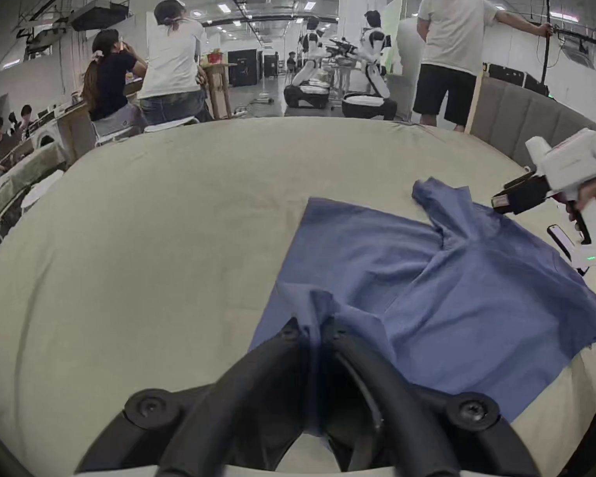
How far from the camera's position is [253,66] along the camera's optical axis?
18.050ft

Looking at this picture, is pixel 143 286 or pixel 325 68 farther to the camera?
pixel 325 68

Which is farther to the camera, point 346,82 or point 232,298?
point 346,82

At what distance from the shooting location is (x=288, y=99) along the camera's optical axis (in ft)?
9.739

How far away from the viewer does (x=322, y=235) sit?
28.6cm

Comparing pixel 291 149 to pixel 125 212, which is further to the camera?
pixel 291 149

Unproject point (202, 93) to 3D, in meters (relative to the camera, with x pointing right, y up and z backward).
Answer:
(-0.591, 0.859, -1.065)

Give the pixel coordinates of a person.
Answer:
[450,44]

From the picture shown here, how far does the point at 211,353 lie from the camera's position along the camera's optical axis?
177mm

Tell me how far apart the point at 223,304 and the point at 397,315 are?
0.573 ft

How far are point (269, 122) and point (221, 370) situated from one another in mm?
777

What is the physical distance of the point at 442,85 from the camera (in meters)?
1.043

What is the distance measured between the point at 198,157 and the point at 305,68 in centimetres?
328.4

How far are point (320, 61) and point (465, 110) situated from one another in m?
2.618

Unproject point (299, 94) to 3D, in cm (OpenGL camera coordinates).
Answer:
(-0.1, 216.5, -288.6)

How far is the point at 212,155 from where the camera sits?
50.0cm

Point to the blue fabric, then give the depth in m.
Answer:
(313, 335), 0.099 m

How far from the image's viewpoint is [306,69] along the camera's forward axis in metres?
2.748

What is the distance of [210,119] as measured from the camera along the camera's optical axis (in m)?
1.431
